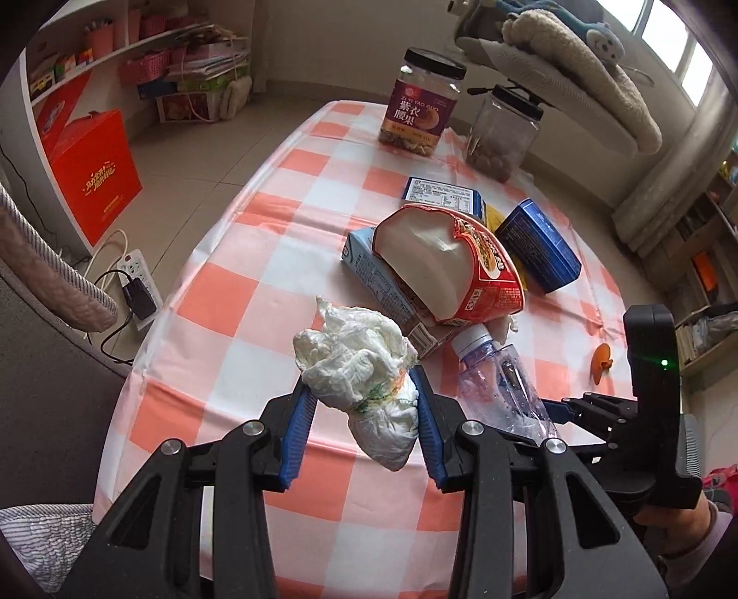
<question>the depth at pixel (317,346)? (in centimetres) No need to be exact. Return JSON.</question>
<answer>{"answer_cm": 10}</answer>
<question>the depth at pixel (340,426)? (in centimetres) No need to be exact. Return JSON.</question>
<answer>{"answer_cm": 19}</answer>
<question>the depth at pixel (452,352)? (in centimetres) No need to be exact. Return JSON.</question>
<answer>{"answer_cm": 24}</answer>
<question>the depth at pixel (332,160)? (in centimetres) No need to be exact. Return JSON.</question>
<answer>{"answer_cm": 35}</answer>
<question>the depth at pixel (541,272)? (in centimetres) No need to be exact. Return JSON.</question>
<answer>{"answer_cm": 30}</answer>
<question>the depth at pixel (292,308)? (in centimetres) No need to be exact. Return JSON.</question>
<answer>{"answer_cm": 23}</answer>
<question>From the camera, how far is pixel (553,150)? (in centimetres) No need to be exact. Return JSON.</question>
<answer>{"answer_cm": 104}</answer>
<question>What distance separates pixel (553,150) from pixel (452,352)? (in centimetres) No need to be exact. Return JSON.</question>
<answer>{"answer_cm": 145}</answer>
